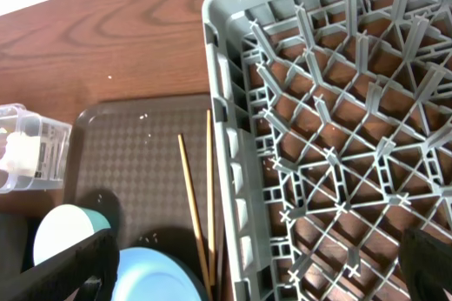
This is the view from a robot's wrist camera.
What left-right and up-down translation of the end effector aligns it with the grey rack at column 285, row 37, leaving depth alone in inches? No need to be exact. 1 to the right and 2 up
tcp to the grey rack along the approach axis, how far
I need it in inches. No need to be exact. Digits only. 14
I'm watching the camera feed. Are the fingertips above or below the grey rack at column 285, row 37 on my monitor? below
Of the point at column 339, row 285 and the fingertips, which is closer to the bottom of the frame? the point at column 339, row 285
